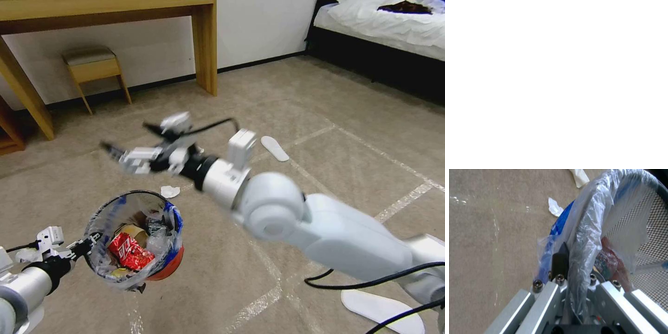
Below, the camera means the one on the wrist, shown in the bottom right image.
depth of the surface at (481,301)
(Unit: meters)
approximately 0.395 m
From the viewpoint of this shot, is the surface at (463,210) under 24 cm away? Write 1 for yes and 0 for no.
0
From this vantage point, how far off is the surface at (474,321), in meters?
approximately 0.371 m
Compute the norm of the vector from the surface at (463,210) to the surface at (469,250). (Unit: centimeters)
approximately 13.5 cm
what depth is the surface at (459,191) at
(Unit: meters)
approximately 0.468 m
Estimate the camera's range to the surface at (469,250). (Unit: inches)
approximately 16.6 in
